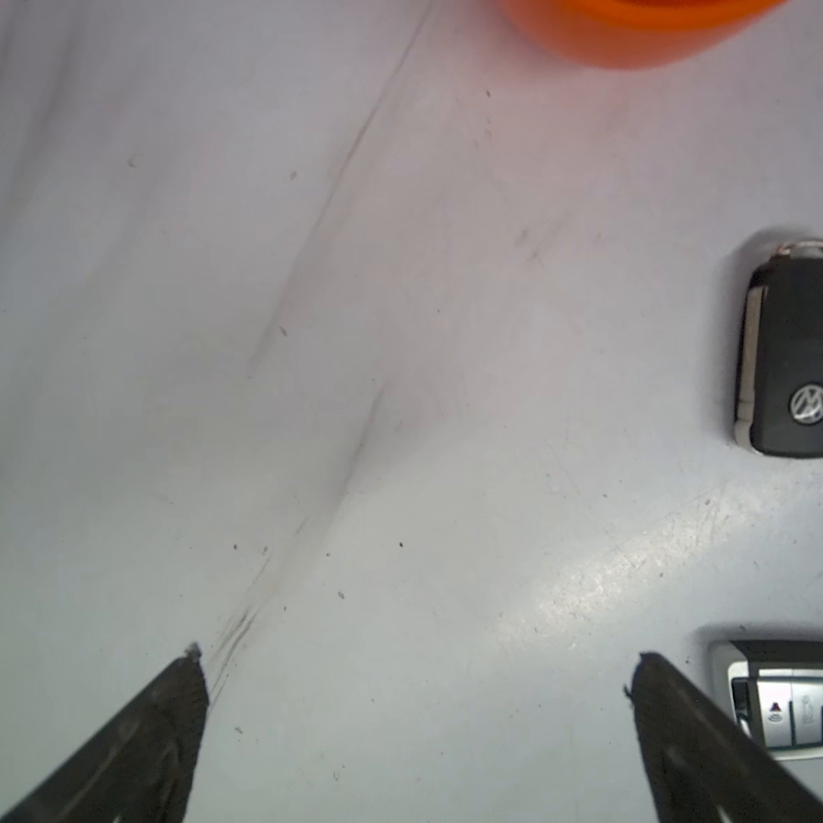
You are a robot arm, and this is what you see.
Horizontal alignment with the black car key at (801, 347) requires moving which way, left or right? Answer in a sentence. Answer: From the hand's current position, the black car key at (801, 347) is to the right.
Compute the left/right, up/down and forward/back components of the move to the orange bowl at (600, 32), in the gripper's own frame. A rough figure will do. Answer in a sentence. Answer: The hand-frame displacement from the fingertips to the orange bowl at (600, 32) is 5 centimeters right, 11 centimeters up and 7 centimeters forward.
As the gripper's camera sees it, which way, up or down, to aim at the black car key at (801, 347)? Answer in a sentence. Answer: In the wrist camera image, pointing straight at the black car key at (801, 347) requires the gripper to move up.
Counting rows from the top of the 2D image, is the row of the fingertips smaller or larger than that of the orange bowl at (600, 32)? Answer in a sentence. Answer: The row number is larger for the fingertips.
